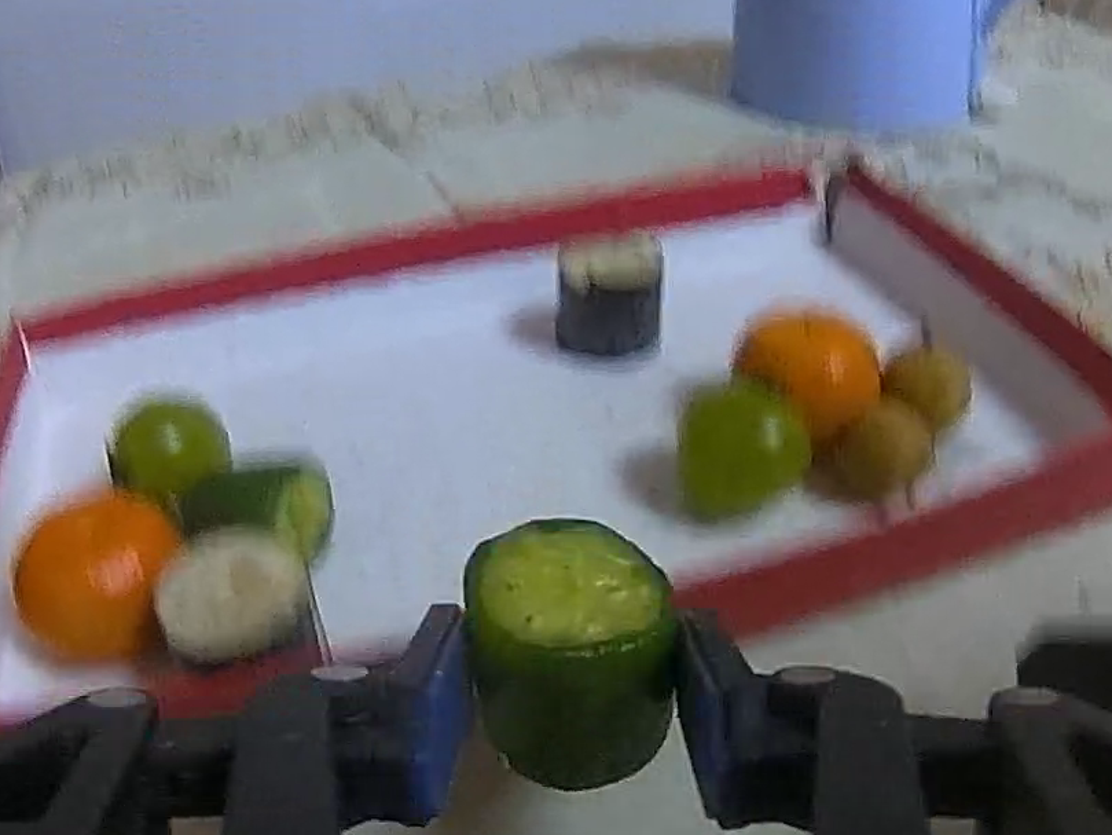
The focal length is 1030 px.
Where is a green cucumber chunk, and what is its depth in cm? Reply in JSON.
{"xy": [569, 656], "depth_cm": 12.5}
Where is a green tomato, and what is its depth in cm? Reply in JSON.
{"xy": [171, 446], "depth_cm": 24.7}
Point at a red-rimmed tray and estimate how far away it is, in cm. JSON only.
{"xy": [1006, 319], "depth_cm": 30.5}
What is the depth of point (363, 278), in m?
0.340
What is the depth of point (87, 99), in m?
1.104
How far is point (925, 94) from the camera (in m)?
0.531
